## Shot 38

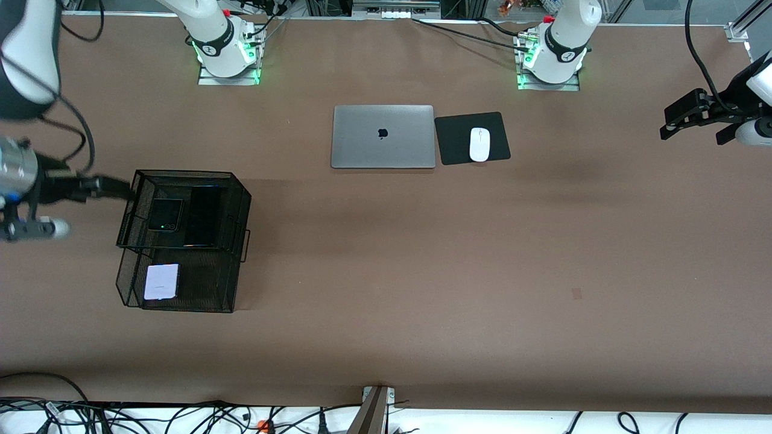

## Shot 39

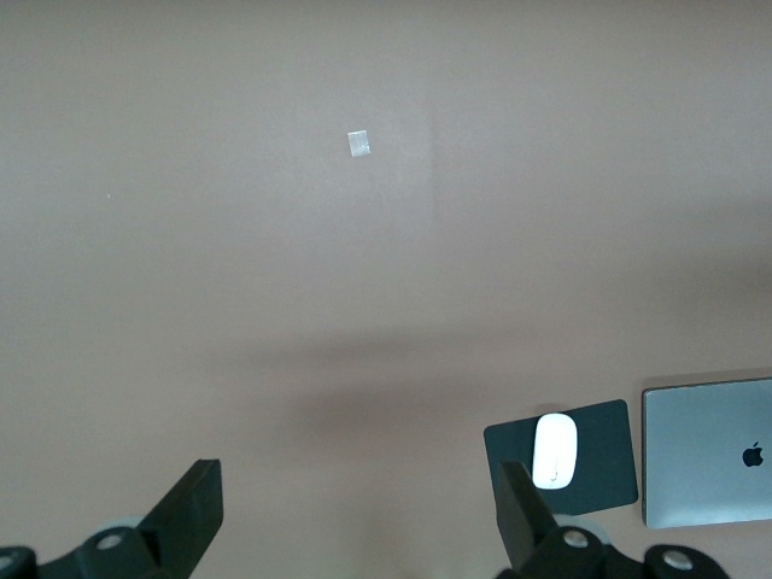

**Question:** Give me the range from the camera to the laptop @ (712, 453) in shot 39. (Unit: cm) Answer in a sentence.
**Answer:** Seen from the camera, the laptop @ (712, 453) in shot 39 lies at a depth of 66.6 cm.

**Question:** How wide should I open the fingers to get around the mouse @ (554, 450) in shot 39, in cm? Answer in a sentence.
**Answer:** Edge to edge, the mouse @ (554, 450) in shot 39 spans 5.9 cm.

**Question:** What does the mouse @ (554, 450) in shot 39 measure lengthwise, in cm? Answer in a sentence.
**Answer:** At full length, the mouse @ (554, 450) in shot 39 measures close to 11.0 cm.

